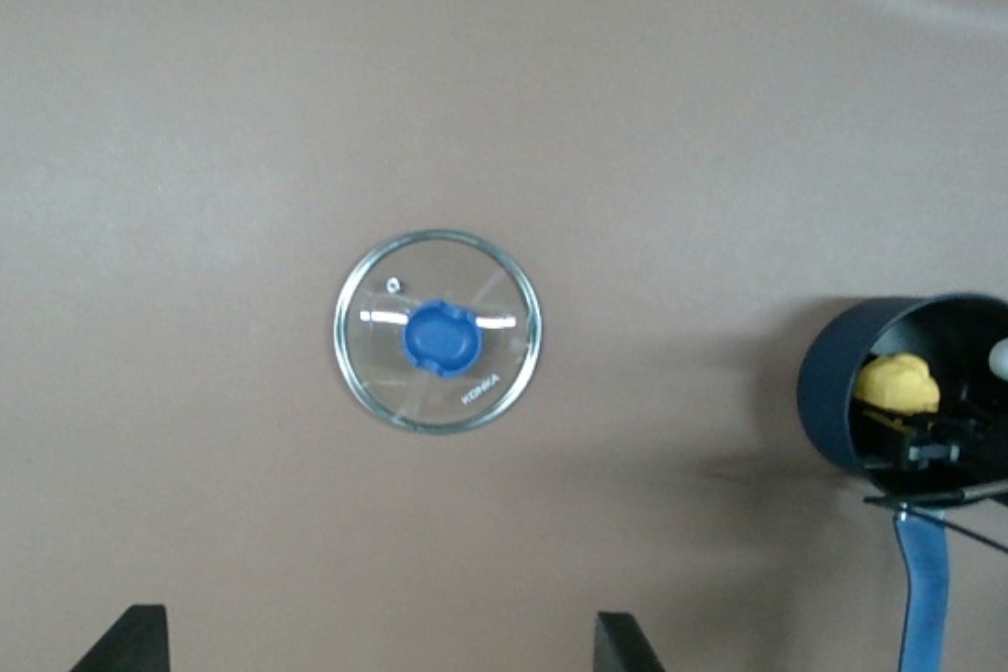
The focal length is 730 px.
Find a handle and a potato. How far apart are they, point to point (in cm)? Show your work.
Handle: at (926, 615), depth ≈ 55.2 cm
Potato: at (900, 381), depth ≈ 58.4 cm
Offset across the image ≈ 18.0 cm
Depth offset = 58.4 - 55.2 = 3.2 cm
Distance = √(offset across the image² + depth offset²) = √(18.0² + 3.2²) = 18.3 cm
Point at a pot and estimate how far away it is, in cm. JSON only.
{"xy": [844, 400], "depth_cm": 55.3}
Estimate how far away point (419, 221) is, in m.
0.599
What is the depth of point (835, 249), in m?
0.614
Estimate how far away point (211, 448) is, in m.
0.622
